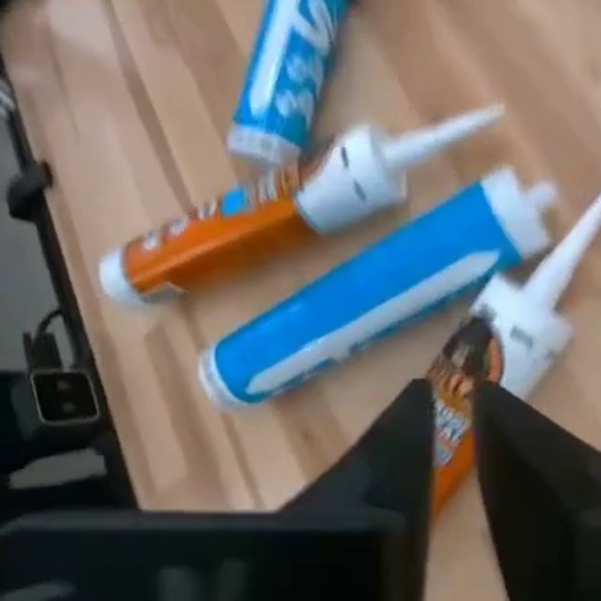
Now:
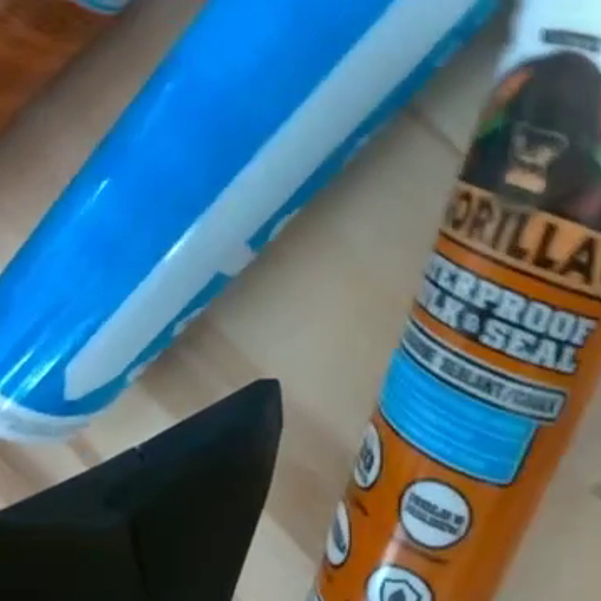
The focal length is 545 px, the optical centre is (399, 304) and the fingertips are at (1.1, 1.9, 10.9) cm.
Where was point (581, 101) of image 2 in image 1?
[484, 335]
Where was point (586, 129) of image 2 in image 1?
[482, 347]
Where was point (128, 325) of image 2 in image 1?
[284, 368]
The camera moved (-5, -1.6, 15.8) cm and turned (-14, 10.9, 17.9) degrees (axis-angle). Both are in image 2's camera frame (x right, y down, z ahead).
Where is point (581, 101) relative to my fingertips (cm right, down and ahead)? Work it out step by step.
Match in image 1: (484, 335)
Lens distortion: small
Corrected for the turn = (484, 335) rotated by (14, -10.9, -17.9) degrees = (366, 191)
Disparity in x = 366 − 581 = -215 px
Pixels from centre = 366 − 399 = -33 px
Depth = (focal length × move right − pixels from centre × move ahead) ÷ disparity = (545 × (-5) − (-33) × 15.8) ÷ (-215) = (-2725 − (-521.4)) ÷ (-215) = -2203.6 ÷ (-215) = 10.2 cm
Right of the camera = (x − centre x) × depth ÷ focal length = (581 − 399) × 10.2 ÷ 545 = 3.4 cm
Down from the camera = (y − centre y) × depth ÷ focal length = (101 − 304) × 10.2 ÷ 545 = -3.8 cm
Offset = (right, down, depth) − fingertips = (3.4, -3.8, 10.2) − (1.1, 1.9, 10.9) = (2.3, -5.7, -0.7) cm
Between the fingers? no
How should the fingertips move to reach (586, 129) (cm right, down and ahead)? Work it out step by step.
Match in image 1: (482, 347)
Lens distortion: small
Corrected for the turn = (482, 347) rotated by (14, -10.9, -17.9) degrees = (368, 203)
Disparity in x = 368 − 586 = -218 px
Pixels from centre = 368 − 399 = -31 px
Depth = (focal length × move right − pixels from centre × move ahead) ÷ disparity = (545 × (-5) − (-31) × 15.8) ÷ (-218) = (-2725 − (-489.8)) ÷ (-218) = -2235.2 ÷ (-218) = 10.3 cm
Right of the camera = (x − centre x) × depth ÷ focal length = (586 − 399) × 10.3 ÷ 545 = 3.5 cm
Down from the camera = (y − centre y) × depth ÷ focal length = (129 − 304) × 10.3 ÷ 545 = -3.3 cm
Offset = (right, down, depth) − fingertips = (3.5, -3.3, 10.3) − (1.1, 1.9, 10.9) = (2.4, -5.2, -0.6) cm
Between the fingers? no
